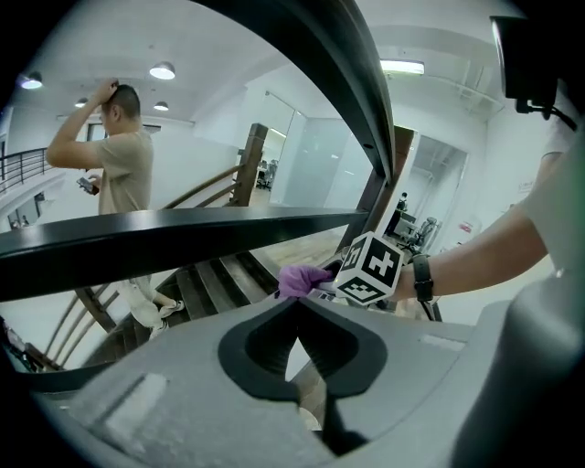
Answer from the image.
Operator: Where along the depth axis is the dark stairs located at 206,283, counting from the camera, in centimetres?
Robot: Depth: 112.9 centimetres.
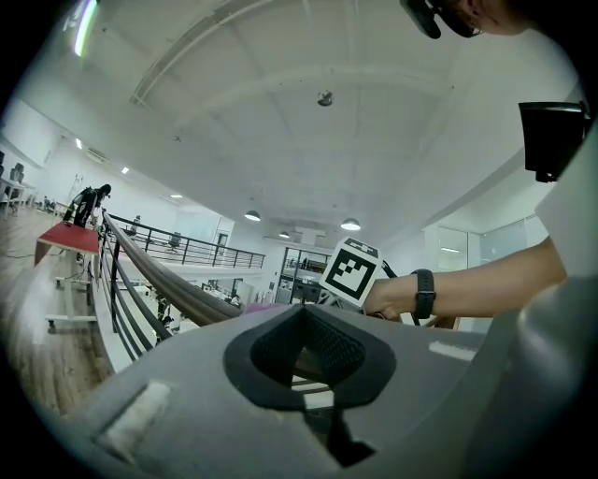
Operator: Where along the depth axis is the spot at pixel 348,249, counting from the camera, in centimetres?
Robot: Depth: 18.4 centimetres.
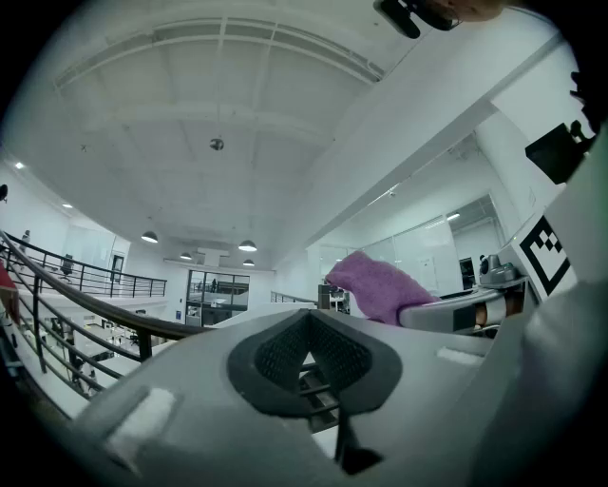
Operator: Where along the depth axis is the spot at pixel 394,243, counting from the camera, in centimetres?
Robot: Depth: 294.8 centimetres.
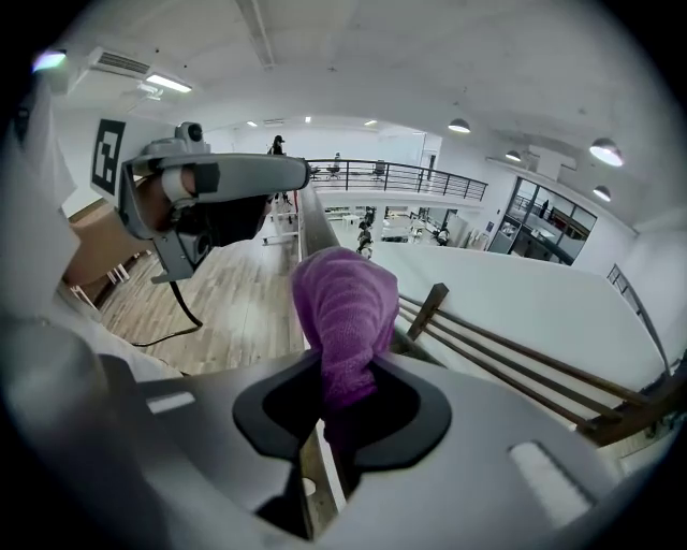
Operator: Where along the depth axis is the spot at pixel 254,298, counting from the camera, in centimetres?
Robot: Depth: 143.4 centimetres.
